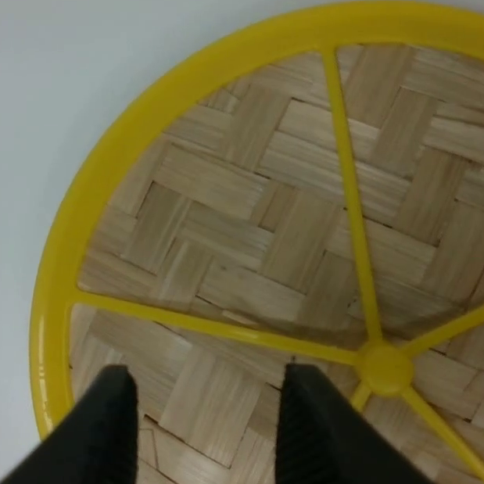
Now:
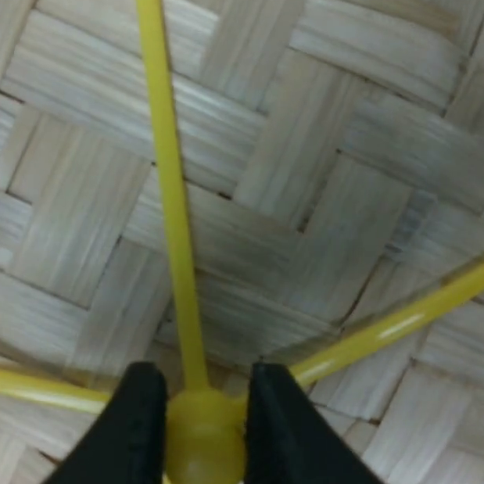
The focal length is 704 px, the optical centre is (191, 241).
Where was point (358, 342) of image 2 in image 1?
moved
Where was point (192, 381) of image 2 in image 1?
moved
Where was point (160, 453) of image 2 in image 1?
on the gripper
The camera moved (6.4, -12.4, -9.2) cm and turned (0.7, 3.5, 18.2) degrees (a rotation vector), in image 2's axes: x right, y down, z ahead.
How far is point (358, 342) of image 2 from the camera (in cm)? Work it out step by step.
In image 1: it moved, so can't triangulate
Estimated depth ≈ 13.1 cm
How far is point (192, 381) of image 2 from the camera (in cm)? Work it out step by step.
In image 1: it moved, so can't triangulate
Estimated depth ≈ 12.5 cm
